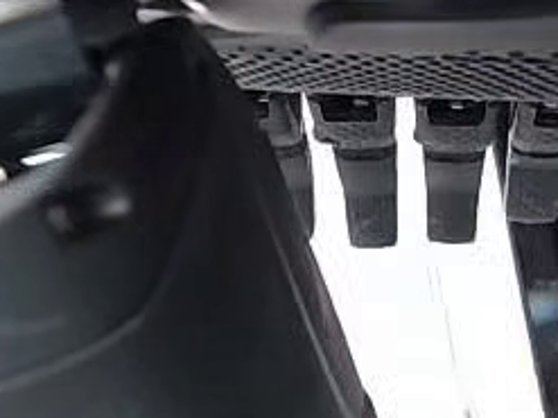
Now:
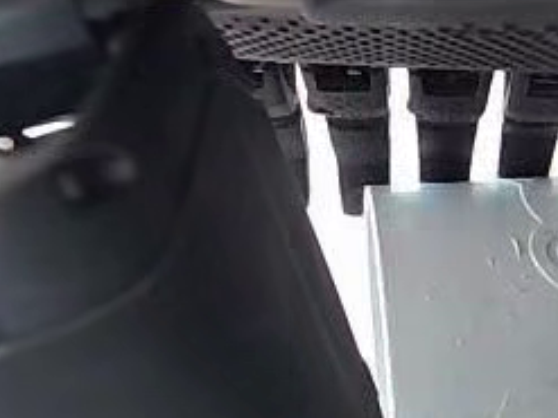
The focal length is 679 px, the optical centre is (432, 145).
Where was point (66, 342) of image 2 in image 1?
on the gripper
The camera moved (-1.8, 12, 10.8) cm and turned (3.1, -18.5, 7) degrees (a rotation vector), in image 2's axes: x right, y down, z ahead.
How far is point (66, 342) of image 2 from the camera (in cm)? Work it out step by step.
In image 1: it moves with the camera, so can't triangulate
Estimated depth ≈ 5.5 cm
